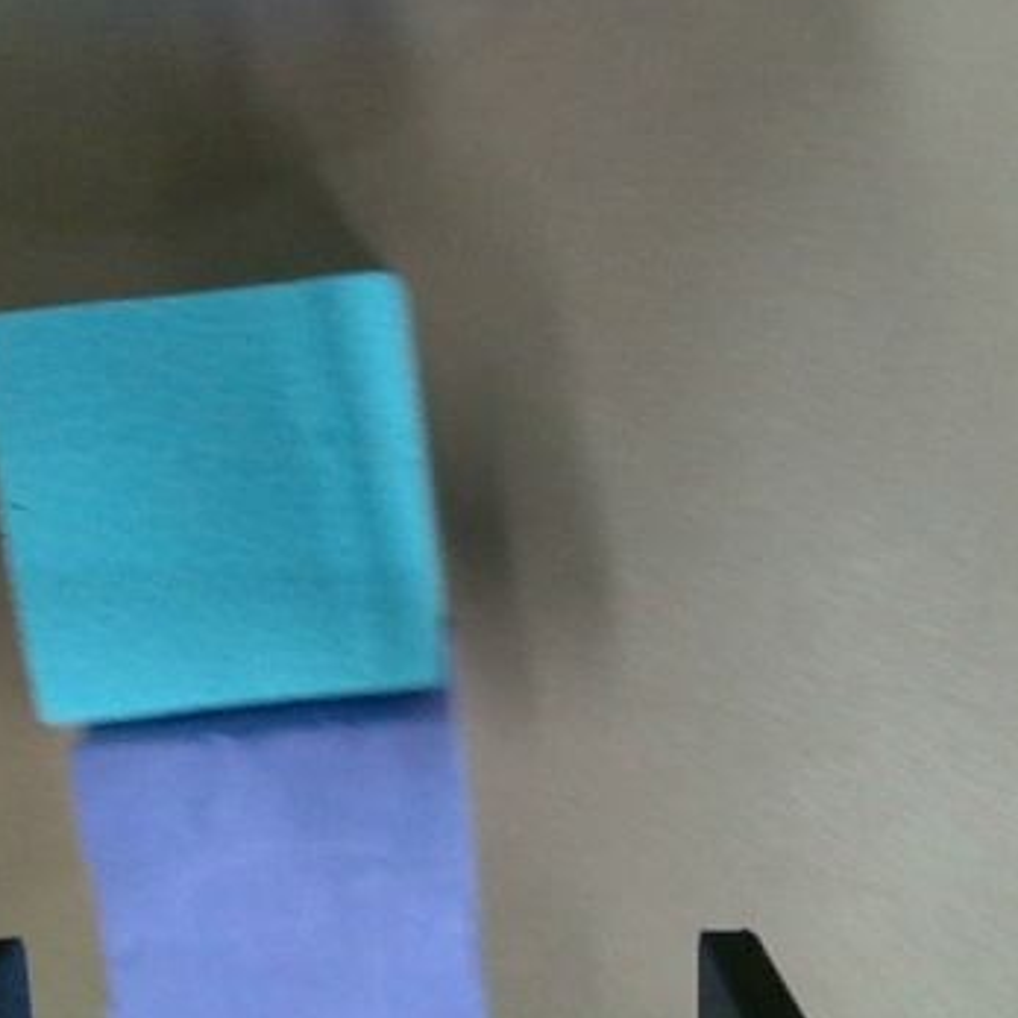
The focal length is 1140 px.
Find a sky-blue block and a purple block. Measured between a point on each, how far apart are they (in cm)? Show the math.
Sky-blue block: pixel (215, 497), depth ≈ 16.3 cm
Purple block: pixel (280, 899), depth ≈ 17.3 cm
Gap in the image plane ≈ 6.1 cm
Depth gap = 17.3 - 16.3 = 1.0 cm
Total distance = sqrt(gap in the image plane^2 + depth gap^2) = sqrt(6.1^2 + 1.0^2) = 6.2 cm
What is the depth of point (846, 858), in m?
0.227
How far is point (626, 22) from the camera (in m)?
0.206
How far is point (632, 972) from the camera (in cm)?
23.5
